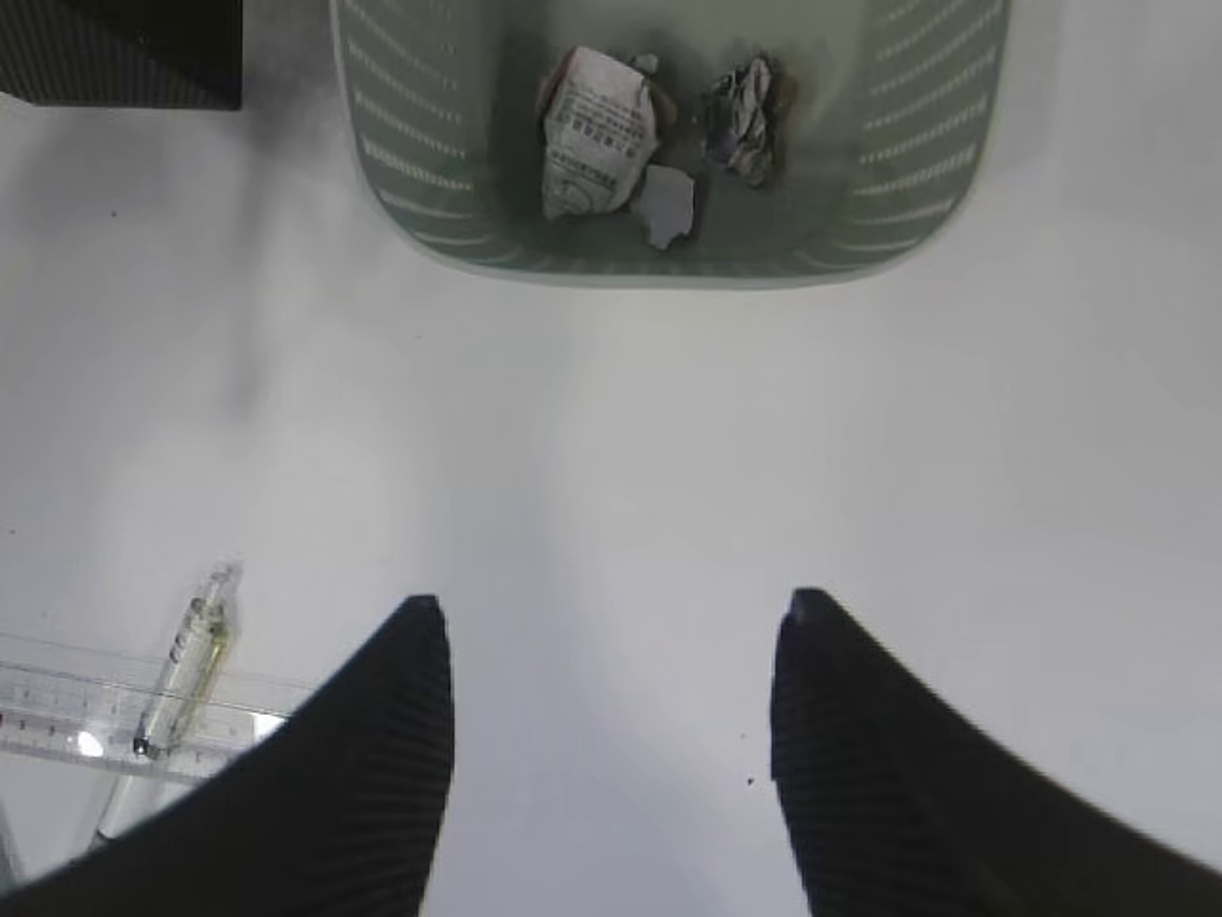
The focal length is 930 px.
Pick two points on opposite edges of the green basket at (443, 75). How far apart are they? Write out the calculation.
Physical span ≈ 14.6 cm
Edges: (356, 143), (984, 143)
Span in pixels = 984 - 356 = 628 px
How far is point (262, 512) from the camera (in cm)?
31.6
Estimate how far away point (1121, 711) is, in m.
0.31
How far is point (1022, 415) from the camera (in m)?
0.30
